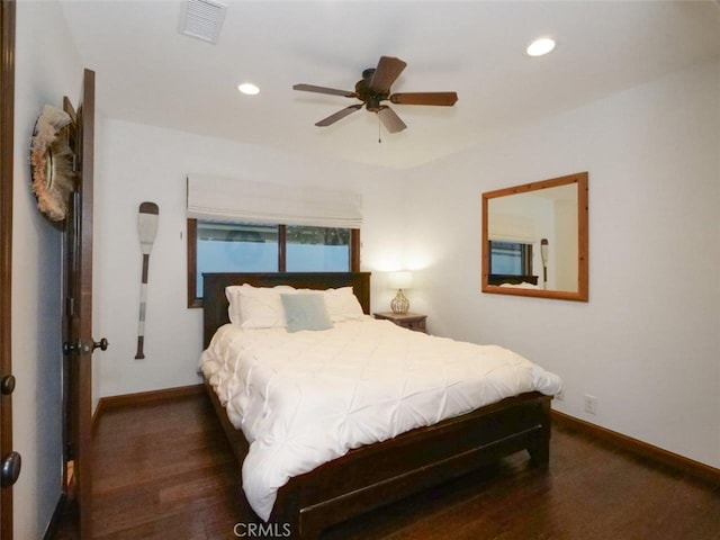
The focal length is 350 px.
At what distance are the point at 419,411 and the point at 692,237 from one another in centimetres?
204

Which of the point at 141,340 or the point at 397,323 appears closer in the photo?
the point at 141,340

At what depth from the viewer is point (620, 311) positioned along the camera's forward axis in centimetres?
254

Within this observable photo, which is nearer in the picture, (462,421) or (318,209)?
(462,421)

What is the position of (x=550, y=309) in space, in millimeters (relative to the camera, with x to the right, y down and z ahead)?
(1599, 335, 2971)

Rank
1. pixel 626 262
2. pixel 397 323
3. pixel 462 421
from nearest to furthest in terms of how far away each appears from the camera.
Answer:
1. pixel 462 421
2. pixel 626 262
3. pixel 397 323

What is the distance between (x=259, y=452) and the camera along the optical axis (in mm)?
1455

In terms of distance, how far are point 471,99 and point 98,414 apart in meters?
3.84

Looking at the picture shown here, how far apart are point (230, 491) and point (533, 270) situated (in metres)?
2.83

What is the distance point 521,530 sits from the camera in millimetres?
1686

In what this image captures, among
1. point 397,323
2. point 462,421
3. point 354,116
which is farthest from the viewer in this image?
point 397,323

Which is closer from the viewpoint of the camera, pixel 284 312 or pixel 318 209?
pixel 284 312

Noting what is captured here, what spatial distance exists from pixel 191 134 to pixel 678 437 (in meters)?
4.46

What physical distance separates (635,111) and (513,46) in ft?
3.70

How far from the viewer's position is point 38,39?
145cm

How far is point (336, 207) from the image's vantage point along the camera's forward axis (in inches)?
160

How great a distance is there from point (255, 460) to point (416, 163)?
374cm

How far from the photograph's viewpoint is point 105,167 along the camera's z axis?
119 inches

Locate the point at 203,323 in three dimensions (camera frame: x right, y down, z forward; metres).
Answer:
(-1.51, 0.52, 3.42)

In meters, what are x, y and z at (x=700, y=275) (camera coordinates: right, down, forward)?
(2.08, 0.03, 2.16)

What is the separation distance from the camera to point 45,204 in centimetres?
140

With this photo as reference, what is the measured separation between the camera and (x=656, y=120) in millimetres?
2359

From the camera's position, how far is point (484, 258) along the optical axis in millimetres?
3521
